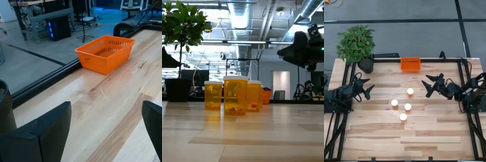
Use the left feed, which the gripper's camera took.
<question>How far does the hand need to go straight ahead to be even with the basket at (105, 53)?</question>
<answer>Approximately 40.2 centimeters.</answer>
